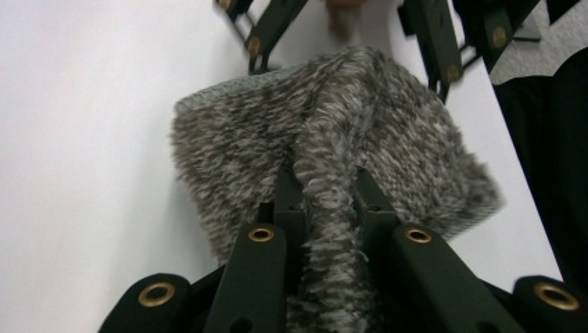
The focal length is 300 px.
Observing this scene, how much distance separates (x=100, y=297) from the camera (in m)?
0.132

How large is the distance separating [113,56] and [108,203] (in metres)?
0.098

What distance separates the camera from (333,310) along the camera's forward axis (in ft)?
0.216

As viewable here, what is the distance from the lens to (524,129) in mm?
274

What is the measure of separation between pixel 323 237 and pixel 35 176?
6.42 inches

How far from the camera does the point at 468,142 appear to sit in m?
0.173

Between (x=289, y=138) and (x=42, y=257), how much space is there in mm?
133

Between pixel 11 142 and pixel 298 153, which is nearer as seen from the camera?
pixel 298 153

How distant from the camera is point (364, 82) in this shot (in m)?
0.089

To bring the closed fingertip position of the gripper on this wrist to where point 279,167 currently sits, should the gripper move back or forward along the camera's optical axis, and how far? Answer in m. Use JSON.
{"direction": "back", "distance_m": 0.022}

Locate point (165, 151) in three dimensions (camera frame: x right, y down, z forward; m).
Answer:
(-0.070, -0.008, 0.163)

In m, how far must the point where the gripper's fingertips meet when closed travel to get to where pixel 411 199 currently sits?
0.033

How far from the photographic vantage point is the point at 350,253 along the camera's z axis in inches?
2.76

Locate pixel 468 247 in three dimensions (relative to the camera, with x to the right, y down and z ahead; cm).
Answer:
(8.6, 4.0, 14.7)

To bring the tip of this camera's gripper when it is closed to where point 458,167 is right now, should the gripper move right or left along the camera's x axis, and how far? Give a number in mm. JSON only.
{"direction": "right", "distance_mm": 45}

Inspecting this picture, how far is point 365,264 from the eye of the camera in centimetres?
7.3

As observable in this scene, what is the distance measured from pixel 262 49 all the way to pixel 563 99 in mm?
295

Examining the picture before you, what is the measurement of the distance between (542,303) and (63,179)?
0.632 feet

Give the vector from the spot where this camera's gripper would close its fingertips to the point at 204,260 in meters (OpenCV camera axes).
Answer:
(-0.051, 0.036, 0.027)

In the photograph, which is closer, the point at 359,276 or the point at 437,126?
the point at 359,276

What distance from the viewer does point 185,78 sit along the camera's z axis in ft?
0.602

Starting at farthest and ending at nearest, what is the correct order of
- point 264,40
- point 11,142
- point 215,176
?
1. point 11,142
2. point 264,40
3. point 215,176

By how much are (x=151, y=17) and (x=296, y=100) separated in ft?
0.542

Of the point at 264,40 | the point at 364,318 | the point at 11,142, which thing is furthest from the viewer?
the point at 11,142

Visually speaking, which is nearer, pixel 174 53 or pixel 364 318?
pixel 364 318

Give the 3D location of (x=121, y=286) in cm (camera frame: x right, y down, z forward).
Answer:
(-7.8, 5.4, 13.4)

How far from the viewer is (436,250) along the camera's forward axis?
0.210 ft
